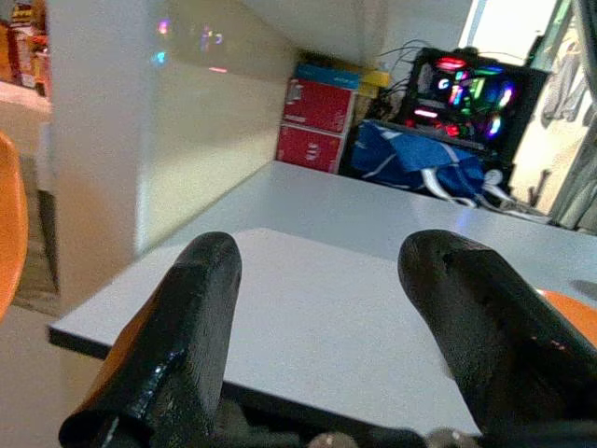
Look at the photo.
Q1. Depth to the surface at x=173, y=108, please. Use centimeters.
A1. Approximately 38.1 centimeters.

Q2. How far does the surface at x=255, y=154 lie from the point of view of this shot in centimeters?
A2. The surface at x=255, y=154 sits about 75.3 centimeters away.

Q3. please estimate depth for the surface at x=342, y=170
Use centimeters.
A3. Maybe 101.4 centimeters.

